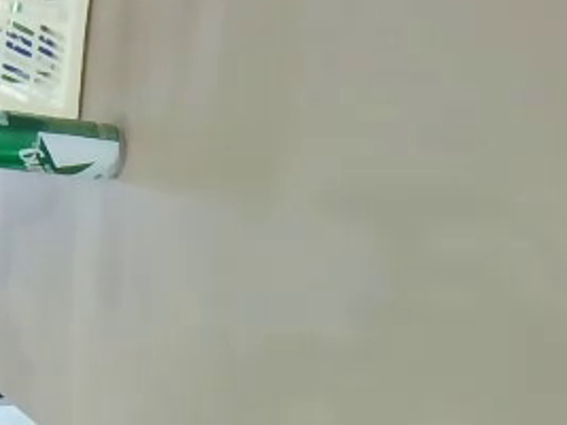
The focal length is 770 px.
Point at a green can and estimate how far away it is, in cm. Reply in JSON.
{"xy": [47, 143], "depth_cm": 60.2}
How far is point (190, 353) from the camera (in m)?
0.561
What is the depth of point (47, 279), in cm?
83.6
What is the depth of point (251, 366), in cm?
49.6
